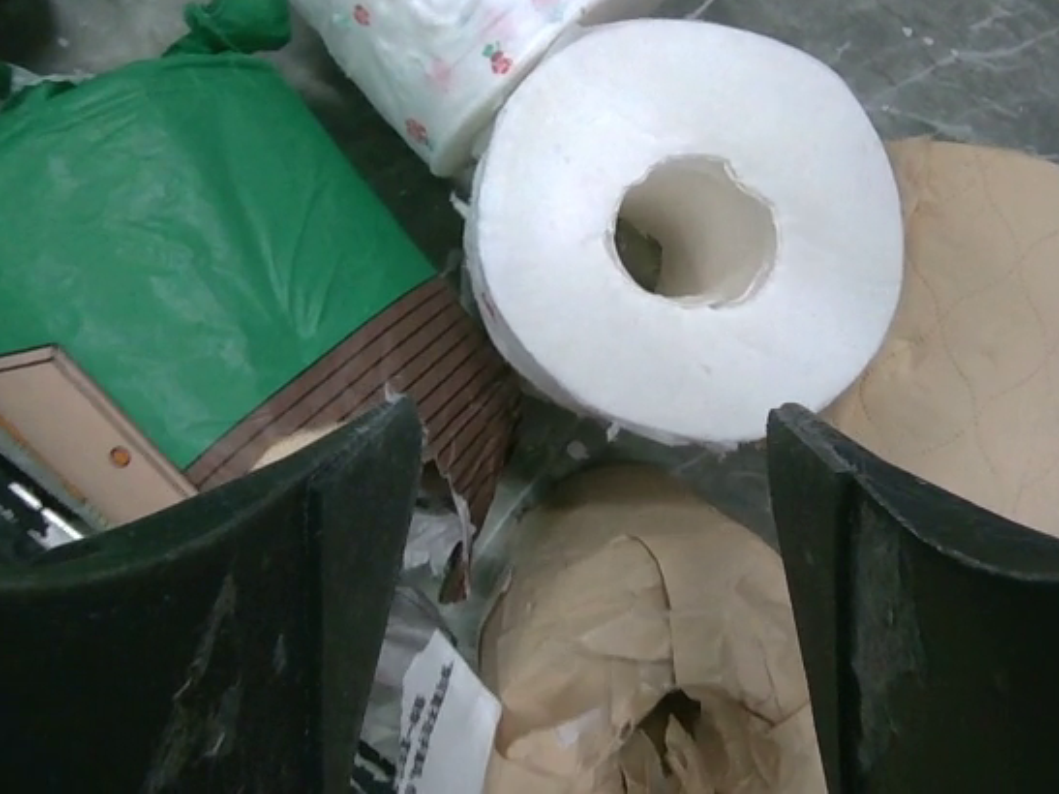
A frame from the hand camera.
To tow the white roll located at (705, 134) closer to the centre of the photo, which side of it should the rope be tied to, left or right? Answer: Left
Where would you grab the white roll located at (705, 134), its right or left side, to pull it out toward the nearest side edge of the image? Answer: Right
